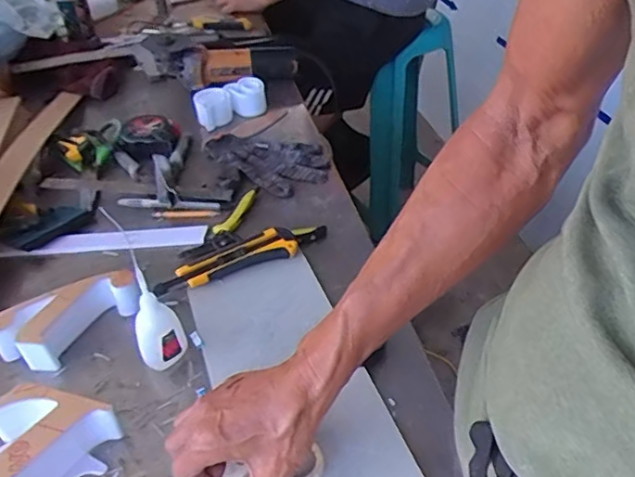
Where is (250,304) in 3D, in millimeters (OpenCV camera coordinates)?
(-71, 71, 622)

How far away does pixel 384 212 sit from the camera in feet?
5.98

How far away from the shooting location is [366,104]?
1.56 m

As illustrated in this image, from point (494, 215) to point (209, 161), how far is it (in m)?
0.56

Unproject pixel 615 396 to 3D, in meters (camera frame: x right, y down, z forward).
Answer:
(0.123, 0.065, 0.231)

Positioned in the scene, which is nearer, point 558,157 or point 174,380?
point 558,157

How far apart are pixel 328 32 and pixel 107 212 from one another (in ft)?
2.55

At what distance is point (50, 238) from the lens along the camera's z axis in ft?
2.37

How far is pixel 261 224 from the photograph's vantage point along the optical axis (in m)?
0.73

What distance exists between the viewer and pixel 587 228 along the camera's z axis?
291 mm

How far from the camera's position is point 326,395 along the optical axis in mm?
398

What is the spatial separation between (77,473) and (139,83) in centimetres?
82.8

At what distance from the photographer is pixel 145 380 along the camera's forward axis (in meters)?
0.55

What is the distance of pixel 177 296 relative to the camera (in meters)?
0.63

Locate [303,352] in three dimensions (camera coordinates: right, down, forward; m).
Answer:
(-0.010, 0.082, 0.416)

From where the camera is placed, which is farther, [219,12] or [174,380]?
[219,12]

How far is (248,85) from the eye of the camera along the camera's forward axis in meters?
0.99

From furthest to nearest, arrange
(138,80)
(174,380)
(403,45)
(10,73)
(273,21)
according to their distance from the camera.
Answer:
1. (403,45)
2. (273,21)
3. (138,80)
4. (10,73)
5. (174,380)

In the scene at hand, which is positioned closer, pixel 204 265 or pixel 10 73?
pixel 204 265

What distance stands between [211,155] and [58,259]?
0.27 m

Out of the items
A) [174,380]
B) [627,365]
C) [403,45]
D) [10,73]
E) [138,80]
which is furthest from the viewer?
[403,45]

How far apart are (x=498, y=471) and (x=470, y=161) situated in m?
0.20

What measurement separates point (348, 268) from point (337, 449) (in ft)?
0.78
